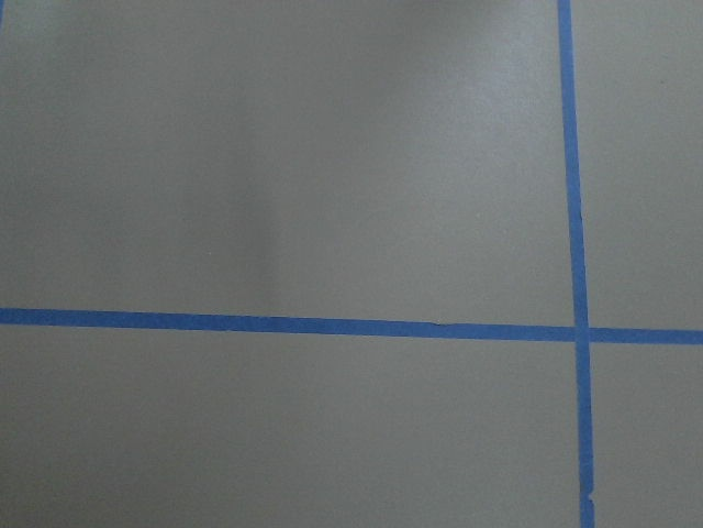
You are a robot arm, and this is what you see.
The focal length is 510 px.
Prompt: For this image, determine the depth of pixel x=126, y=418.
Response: ~0.310 m

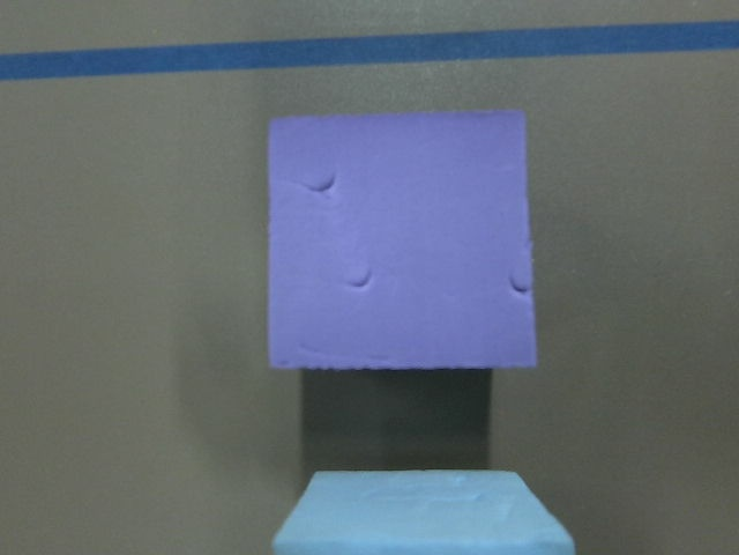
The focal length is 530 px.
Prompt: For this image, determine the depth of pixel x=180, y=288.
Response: ~0.189 m

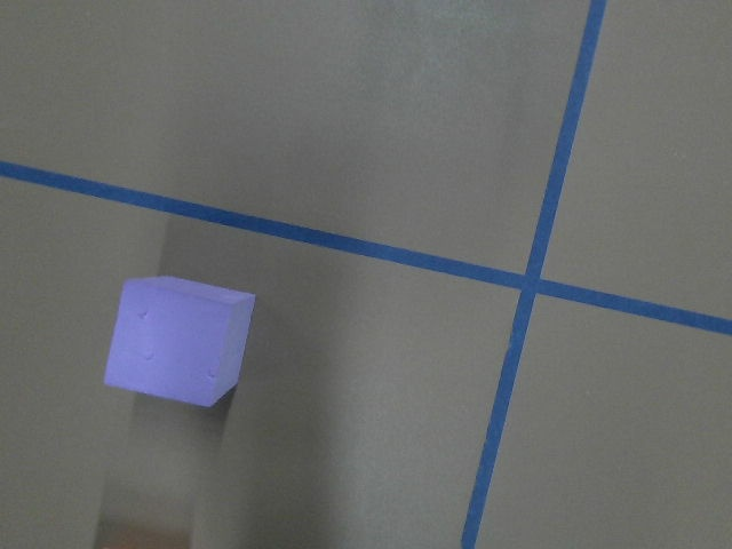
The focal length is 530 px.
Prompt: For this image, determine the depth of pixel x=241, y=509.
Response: ~0.356 m

